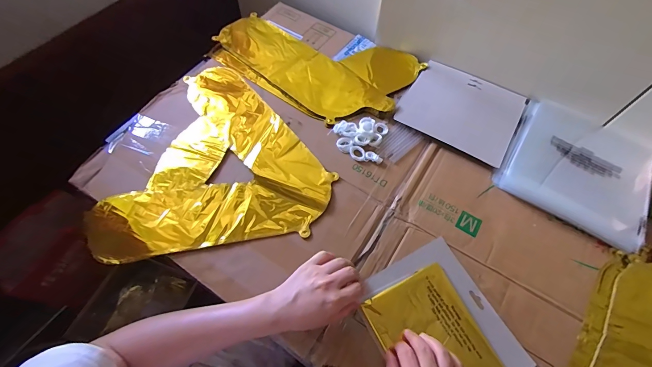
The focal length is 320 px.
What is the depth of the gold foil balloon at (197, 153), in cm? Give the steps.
Edges: (239, 75), (101, 263)
Real span ≈ 38.7 cm
Span in pixels = sqrt((239 - 101)^2 + (263 - 75)^2) = 233 px
Distance from the camera = focal length * real span / span in pixels = 320 * 38.7 / 233 = 53.2 cm
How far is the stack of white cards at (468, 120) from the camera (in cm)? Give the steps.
Edges: (404, 93), (512, 138)
Real span ≈ 21.4 cm
Span in pixels = sqrt((512 - 404)^2 + (138 - 93)^2) = 117 px
Distance from the camera = focal length * real span / span in pixels = 320 * 21.4 / 117 = 58.5 cm
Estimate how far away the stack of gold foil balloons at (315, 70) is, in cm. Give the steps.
Edges: (211, 37), (407, 86)
Real span ≈ 40.8 cm
Span in pixels = sqrt((407 - 211)^2 + (86 - 37)^2) = 202 px
Distance from the camera = focal length * real span / span in pixels = 320 * 40.8 / 202 = 64.6 cm
